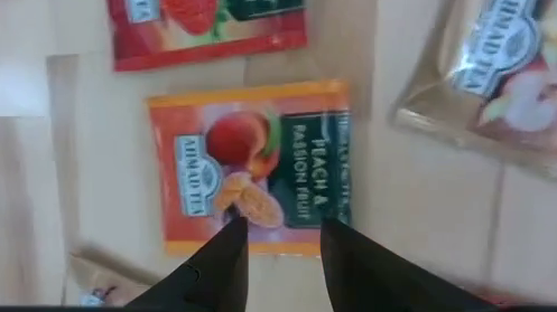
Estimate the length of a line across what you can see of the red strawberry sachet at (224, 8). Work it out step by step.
True span ~ 7.3 cm
Edge pixels: (111, 17), (303, 2)
Span in pixels = sqrt((303 - 111)**2 + (17 - 2)**2) = 193 px
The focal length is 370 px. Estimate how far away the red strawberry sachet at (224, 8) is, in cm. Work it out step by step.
Distance = focal length * true span / span in pixels = 370 * 7.3 / 193 = 14.0 cm
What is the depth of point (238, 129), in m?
0.136
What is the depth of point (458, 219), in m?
0.125
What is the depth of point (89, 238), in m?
0.164
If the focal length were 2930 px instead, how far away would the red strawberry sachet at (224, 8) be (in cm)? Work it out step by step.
Distance = focal length * true span / span in pixels = 2930 * 7.3 / 193 = 110.8 cm
